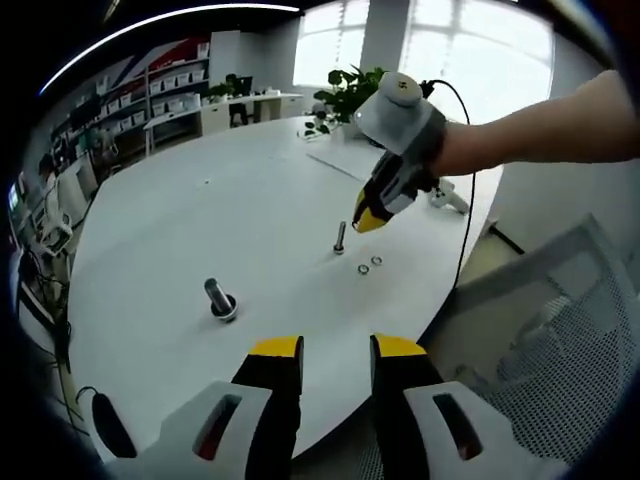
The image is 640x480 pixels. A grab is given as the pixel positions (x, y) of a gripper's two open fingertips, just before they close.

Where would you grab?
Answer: [[205, 307], [232, 290]]

